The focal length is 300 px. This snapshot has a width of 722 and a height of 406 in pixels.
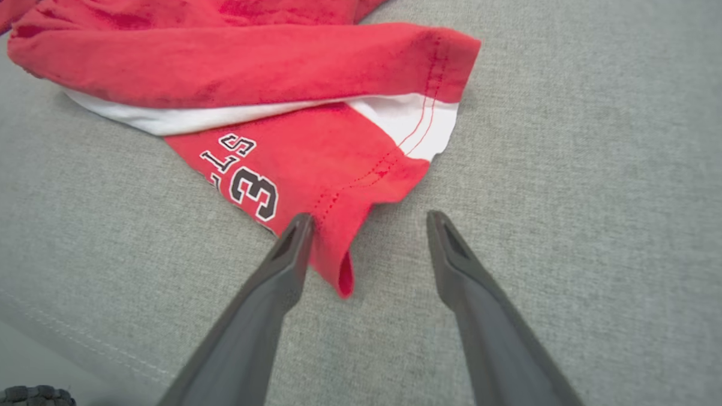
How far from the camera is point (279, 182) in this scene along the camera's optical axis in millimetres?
127

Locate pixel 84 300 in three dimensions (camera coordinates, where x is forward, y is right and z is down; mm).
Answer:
(146, -142, 50)

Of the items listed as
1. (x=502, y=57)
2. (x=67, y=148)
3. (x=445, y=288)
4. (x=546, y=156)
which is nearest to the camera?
(x=445, y=288)

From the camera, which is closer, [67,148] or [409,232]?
[409,232]

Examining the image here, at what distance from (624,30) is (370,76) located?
0.160m

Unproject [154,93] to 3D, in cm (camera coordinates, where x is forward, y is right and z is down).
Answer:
(15.8, -11.4, -6.0)

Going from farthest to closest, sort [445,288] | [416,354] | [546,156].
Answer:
[546,156] → [416,354] → [445,288]

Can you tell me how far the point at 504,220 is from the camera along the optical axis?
12.5 cm

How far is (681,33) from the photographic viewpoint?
16.3 cm

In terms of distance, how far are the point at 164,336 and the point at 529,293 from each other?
0.156 m

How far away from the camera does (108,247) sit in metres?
0.154

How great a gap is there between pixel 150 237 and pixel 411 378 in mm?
142

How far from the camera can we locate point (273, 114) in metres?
0.151

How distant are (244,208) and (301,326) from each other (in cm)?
5.7

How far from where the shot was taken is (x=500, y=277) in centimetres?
11.7

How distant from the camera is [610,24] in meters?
0.171

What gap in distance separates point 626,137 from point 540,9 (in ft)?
0.356

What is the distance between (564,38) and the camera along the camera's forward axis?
16.8 cm

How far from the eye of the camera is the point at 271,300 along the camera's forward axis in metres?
0.074

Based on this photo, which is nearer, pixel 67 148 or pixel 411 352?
pixel 411 352

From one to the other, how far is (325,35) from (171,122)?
9.8 cm

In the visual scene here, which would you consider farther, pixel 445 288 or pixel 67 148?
pixel 67 148

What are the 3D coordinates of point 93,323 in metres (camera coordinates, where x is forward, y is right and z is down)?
(0.141, -0.132, 0.060)
